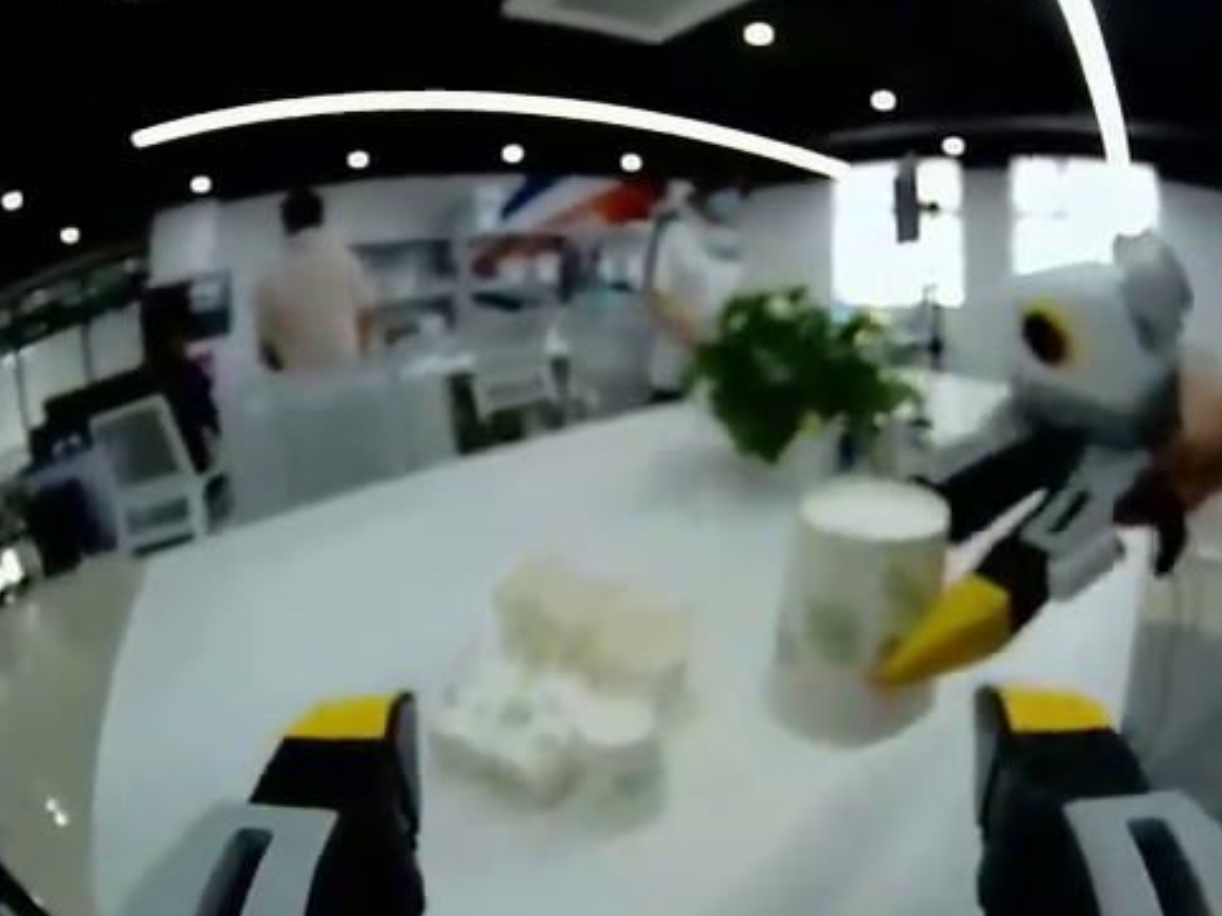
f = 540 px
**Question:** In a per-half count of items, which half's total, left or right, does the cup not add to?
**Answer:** left

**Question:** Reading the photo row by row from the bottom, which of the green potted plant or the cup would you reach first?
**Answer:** the cup

